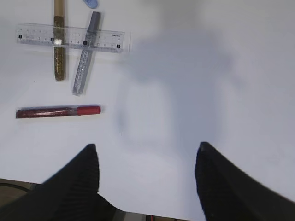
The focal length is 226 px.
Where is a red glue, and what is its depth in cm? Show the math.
Position in the image: (57, 112)
Edge pixels: (15, 113), (101, 109)
Size in pixels = √((101 - 15)² + (113 - 109)²) = 86 px
Physical size ≈ 13.2 cm
Distance = focal length · physical size / size in pixels = 226 · 13.2 / 86 = 34.7 cm
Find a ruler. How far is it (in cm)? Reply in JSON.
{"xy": [69, 37], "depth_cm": 35.1}
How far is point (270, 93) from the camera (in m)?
0.342
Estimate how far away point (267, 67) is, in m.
0.341
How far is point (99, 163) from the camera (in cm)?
35.7
